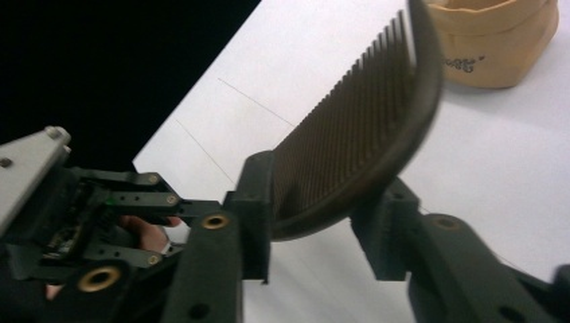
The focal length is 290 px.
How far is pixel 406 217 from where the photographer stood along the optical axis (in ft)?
0.249

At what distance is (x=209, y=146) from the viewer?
40.0cm

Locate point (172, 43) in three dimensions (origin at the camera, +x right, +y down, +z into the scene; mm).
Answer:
(-343, -366, 898)

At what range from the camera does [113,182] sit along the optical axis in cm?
19.6

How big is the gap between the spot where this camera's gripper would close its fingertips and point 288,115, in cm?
23.3

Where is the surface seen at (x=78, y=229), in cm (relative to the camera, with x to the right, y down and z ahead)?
(-12.4, 4.1, 17.5)

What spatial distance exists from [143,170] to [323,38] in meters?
0.344

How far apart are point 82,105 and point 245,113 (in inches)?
27.03

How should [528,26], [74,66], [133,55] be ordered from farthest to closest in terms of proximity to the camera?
[133,55] > [74,66] > [528,26]

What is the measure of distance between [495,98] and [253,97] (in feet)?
0.878

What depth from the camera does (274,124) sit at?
343mm

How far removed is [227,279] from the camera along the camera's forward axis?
5.4 cm

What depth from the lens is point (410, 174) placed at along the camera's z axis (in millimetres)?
226

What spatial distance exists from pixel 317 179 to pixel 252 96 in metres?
0.322

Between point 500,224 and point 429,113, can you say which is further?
point 500,224

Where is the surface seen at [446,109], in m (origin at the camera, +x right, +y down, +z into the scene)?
(0.130, -0.042, 0.232)

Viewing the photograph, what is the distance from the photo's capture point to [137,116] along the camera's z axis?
92.2 centimetres

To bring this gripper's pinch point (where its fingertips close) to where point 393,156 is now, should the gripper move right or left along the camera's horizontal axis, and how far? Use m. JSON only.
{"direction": "right", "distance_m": 0.016}

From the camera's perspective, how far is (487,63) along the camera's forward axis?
0.635 ft

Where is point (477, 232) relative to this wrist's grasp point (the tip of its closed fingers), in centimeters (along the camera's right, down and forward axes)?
(11.5, 3.7, 7.3)

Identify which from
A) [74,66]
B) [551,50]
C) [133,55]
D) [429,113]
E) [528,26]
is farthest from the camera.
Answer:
[133,55]

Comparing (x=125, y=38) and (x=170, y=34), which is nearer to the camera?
(x=125, y=38)

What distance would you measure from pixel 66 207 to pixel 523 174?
0.935ft

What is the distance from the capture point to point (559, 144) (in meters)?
0.180

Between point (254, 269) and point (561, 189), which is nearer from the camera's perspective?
point (254, 269)

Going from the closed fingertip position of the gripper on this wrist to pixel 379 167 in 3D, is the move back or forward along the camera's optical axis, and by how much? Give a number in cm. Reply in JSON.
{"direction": "back", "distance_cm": 4.2}

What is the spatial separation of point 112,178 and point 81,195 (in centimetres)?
2.0
